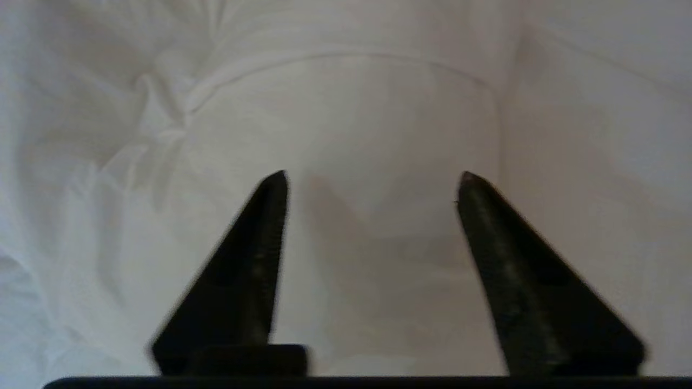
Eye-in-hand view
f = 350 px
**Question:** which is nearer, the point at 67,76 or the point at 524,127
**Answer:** point at 524,127

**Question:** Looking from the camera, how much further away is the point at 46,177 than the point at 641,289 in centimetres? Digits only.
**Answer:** 5.8

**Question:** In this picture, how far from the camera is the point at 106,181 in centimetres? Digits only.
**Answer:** 26.7

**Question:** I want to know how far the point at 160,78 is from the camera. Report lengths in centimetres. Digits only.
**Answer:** 31.6

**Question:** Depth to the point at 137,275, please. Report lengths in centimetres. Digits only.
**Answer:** 20.4

